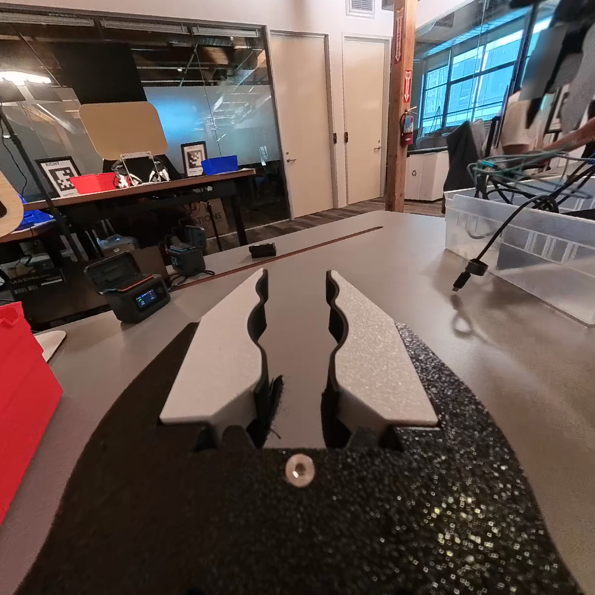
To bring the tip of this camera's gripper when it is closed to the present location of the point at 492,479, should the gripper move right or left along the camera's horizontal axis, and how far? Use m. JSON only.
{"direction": "right", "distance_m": 0.041}

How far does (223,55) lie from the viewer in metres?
3.144

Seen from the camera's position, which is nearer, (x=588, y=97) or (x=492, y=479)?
(x=492, y=479)

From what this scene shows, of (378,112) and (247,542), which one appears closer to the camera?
(247,542)

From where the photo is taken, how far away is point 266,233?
3724mm

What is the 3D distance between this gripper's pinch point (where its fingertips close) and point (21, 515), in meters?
0.246

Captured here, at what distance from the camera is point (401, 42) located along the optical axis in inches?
109.56

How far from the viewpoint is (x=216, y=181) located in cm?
159.5

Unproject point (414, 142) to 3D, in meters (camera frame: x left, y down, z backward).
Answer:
(-2.170, -2.864, -4.619)

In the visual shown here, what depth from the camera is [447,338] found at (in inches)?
10.46

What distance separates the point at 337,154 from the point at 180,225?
3.643 meters

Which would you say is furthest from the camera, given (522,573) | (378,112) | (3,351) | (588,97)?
(378,112)

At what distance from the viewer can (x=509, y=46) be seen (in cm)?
369.5

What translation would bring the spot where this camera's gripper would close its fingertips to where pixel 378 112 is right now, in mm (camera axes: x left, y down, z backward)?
(-1430, -3271, -4271)

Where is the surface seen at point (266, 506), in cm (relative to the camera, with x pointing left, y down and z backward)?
(0.6, 3.8, -4.5)

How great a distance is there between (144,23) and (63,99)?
1203mm

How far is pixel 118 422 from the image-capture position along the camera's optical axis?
62 mm

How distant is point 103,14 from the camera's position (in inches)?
98.30

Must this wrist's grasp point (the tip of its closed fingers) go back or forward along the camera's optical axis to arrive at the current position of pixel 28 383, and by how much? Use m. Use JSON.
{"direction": "forward", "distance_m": 0.061}

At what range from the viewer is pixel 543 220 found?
10.87 inches

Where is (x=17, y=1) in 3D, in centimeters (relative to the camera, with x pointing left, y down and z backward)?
(249.5, -264.1, -222.4)

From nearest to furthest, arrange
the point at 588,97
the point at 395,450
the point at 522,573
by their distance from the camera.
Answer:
the point at 522,573 → the point at 395,450 → the point at 588,97

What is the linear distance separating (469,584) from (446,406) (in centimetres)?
3.5

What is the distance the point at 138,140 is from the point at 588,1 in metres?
1.650

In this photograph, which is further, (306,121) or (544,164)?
(306,121)

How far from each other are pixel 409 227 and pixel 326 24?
4.636 metres

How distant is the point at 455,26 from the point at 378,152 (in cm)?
188.8
